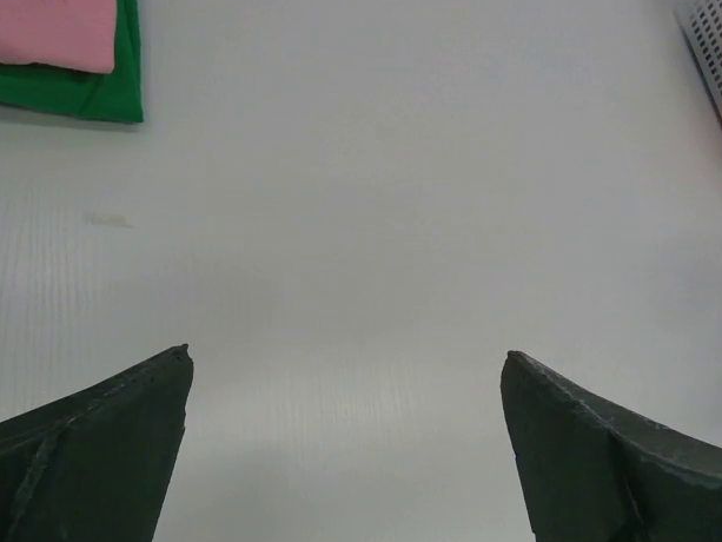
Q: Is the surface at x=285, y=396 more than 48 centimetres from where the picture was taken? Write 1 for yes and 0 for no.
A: 0
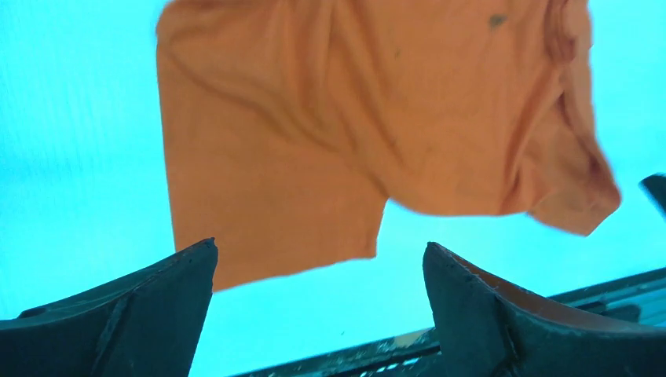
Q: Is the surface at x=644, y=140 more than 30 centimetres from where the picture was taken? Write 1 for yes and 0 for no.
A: 1
